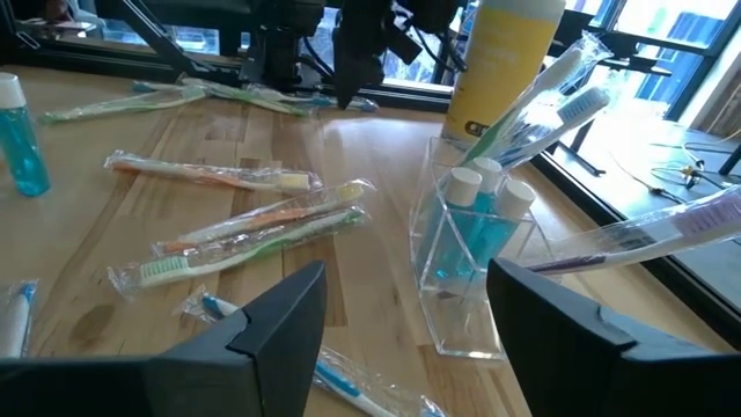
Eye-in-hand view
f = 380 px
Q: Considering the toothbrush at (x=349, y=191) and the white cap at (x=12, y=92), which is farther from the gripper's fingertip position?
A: white cap
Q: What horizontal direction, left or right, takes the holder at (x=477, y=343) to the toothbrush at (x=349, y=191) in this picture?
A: left
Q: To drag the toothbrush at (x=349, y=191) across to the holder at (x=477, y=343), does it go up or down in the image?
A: down
